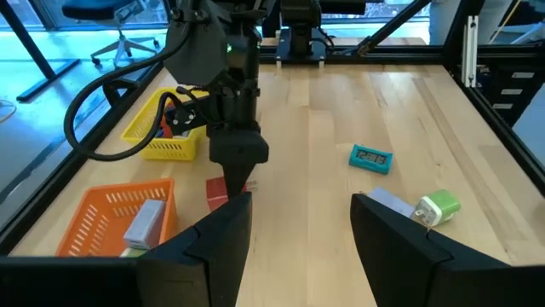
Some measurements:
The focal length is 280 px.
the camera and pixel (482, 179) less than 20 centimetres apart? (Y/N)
N

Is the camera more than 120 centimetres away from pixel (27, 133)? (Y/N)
Y

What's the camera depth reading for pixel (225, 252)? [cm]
The distance from the camera to pixel (225, 252) is 7.0 centimetres.

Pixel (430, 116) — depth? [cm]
The estimated depth of pixel (430, 116) from the camera is 52.7 centimetres.

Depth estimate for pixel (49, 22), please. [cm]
Relative to the camera, pixel (49, 22) sits at a depth of 333.8 centimetres.

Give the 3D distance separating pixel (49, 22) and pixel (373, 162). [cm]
The segment joining pixel (49, 22) and pixel (373, 162) has a length of 443.2 centimetres.

